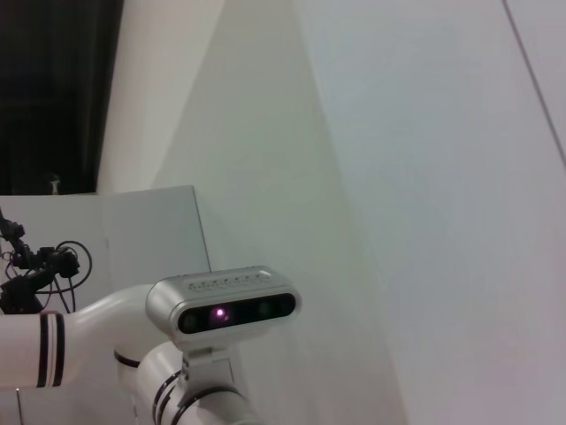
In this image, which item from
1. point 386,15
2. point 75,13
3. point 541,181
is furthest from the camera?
point 75,13

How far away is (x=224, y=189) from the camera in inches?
69.16

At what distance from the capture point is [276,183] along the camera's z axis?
1355 millimetres

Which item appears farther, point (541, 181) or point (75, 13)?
point (75, 13)

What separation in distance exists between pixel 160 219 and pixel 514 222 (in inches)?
63.85

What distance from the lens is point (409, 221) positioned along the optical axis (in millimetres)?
848

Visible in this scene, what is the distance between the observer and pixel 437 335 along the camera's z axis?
2.613ft

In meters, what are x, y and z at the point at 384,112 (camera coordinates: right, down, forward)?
(0.161, -0.170, 0.906)

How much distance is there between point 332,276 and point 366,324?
14.3cm

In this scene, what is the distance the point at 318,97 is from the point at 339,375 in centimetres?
57.4

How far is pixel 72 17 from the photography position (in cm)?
409.0

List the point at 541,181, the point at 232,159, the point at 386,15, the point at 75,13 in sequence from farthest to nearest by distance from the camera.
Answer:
the point at 75,13 > the point at 232,159 > the point at 386,15 > the point at 541,181

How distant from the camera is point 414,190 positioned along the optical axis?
83.4 centimetres

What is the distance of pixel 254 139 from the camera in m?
1.49

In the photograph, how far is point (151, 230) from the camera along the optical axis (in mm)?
2059

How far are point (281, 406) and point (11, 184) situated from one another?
5.22m

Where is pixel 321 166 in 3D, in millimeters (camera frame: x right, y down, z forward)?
(68, -99, 1126)

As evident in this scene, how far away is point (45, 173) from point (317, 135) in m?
5.34

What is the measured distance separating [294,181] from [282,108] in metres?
0.19

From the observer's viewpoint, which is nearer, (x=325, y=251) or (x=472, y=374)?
(x=472, y=374)

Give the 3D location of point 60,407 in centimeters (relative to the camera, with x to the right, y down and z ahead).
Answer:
(-69.3, 58.8, 164.2)

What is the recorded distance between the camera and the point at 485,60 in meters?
0.70
